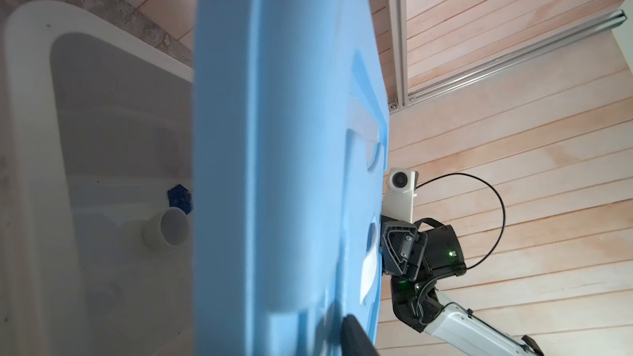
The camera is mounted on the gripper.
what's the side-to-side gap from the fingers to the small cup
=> left: 14.9 cm
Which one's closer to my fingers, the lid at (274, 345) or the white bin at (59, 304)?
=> the lid
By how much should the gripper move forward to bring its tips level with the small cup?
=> approx. 19.5 cm
